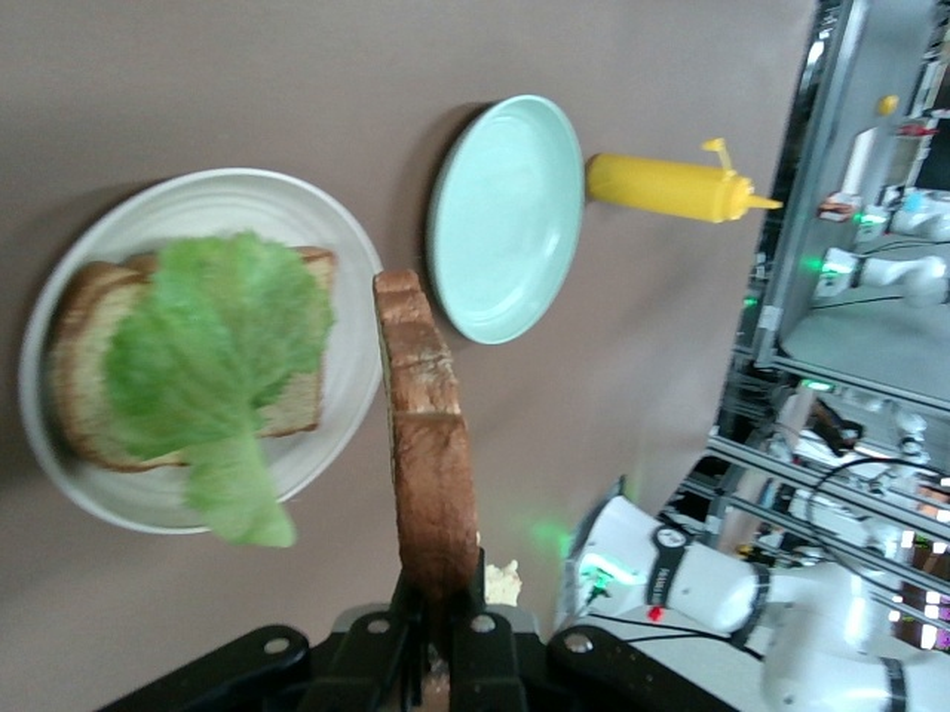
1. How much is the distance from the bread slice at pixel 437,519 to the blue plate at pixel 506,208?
Approximately 39.8 centimeters
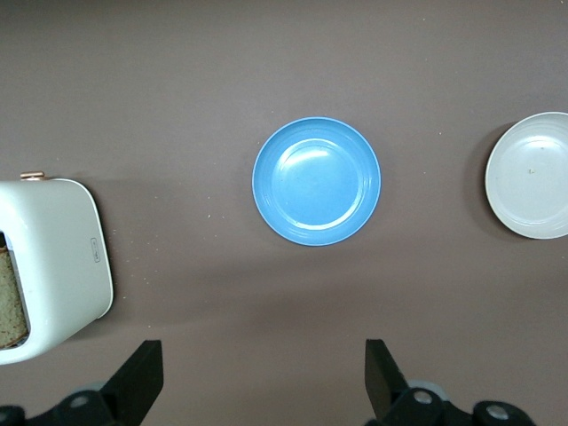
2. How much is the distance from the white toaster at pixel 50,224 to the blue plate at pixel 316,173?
Approximately 37.3 centimeters
